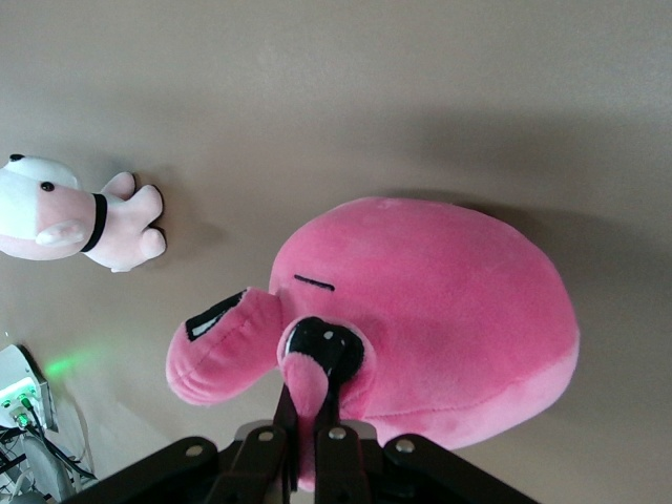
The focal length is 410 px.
In the depth comparison of pixel 247,238 and pixel 431,221, the closer one is pixel 431,221.
The z-distance from the camera to pixel 444,138 is 29.9 cm.
Relative to the camera, pixel 634,186 sits at a depth of 24.5 cm.
Depth comparison of pixel 335,67 and pixel 169,334: the farther is pixel 169,334.
Pixel 276,192 appears at a camera distance of 40.5 cm.
As the crow flies, pixel 634,186 to pixel 431,221 is 13.0 cm.
The segment joining pixel 444,138 and pixel 335,67 has a length of 11.1 cm.
